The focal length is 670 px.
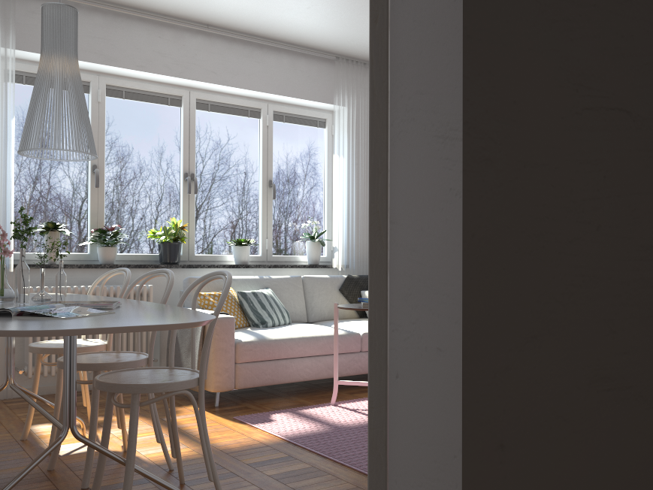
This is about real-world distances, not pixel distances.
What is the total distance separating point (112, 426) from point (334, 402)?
1.40m

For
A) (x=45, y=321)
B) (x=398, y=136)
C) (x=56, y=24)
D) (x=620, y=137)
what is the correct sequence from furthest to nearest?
(x=56, y=24) > (x=45, y=321) > (x=620, y=137) > (x=398, y=136)

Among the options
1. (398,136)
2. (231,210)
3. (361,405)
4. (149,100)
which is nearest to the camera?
(398,136)

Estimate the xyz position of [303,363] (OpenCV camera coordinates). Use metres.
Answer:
(-0.16, 0.84, 4.71)

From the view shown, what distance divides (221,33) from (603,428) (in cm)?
539

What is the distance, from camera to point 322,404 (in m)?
4.41

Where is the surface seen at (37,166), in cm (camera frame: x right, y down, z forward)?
(-217, -59, 506)

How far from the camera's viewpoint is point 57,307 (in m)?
2.29

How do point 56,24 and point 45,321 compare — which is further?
point 56,24

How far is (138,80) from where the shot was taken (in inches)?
216

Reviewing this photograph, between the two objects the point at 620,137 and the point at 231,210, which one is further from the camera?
the point at 231,210

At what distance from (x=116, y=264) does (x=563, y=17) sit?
480cm

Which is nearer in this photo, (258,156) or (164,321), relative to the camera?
(164,321)

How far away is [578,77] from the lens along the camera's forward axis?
685mm

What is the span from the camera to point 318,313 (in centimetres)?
567

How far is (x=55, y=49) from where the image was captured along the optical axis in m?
2.61

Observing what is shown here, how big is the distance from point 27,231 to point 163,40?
117 inches

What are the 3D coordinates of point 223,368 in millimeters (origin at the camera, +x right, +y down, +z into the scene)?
(-673, 809, 4363)

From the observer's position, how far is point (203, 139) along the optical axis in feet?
19.1

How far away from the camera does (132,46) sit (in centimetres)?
523

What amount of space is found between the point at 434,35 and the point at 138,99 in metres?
5.24

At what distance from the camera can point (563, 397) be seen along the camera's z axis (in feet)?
2.17

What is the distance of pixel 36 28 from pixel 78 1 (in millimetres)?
365
